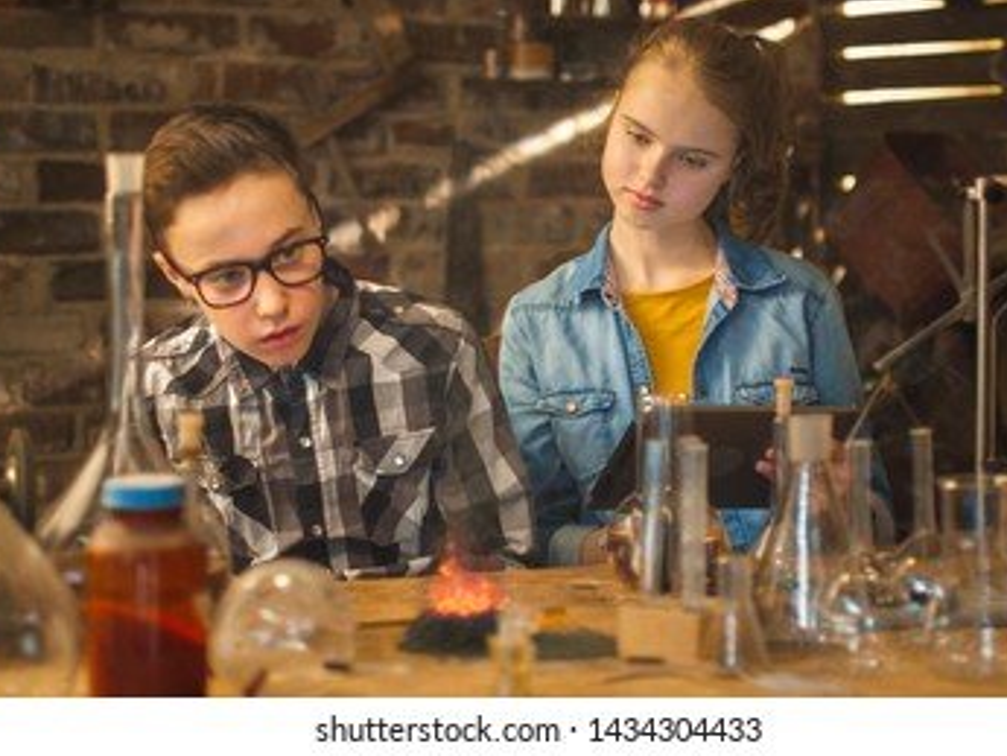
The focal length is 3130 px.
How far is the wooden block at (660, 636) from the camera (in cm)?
200.4
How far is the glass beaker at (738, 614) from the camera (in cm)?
200.1
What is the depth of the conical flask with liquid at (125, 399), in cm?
197.8
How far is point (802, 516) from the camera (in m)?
2.084
